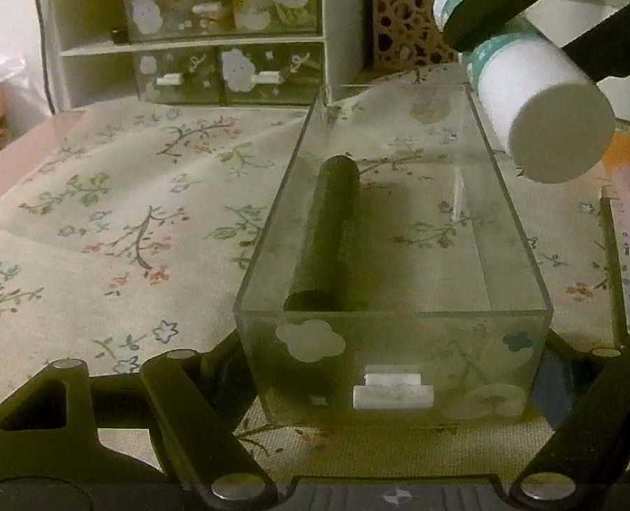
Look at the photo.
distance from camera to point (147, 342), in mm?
168
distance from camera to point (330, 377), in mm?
121
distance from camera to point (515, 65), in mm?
123
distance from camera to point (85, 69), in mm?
368
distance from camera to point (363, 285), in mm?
186
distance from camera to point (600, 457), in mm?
60
